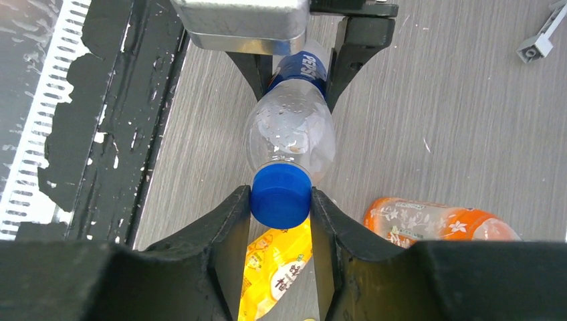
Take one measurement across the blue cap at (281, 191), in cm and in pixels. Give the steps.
Real size ~ 3.2 cm
Opposite edges: (276, 228), (286, 163)
Apparent size = sqrt((286 - 276)**2 + (228 - 163)**2) = 66 px
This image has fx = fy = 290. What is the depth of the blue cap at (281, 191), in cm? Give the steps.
Depth = focal length * real size / apparent size = 290 * 3.2 / 66 = 14.1 cm
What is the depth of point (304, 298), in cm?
38.8
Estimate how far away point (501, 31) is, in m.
0.498
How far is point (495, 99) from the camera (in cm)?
48.8
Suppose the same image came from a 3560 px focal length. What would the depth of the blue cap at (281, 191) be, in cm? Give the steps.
Depth = focal length * real size / apparent size = 3560 * 3.2 / 66 = 172.6 cm
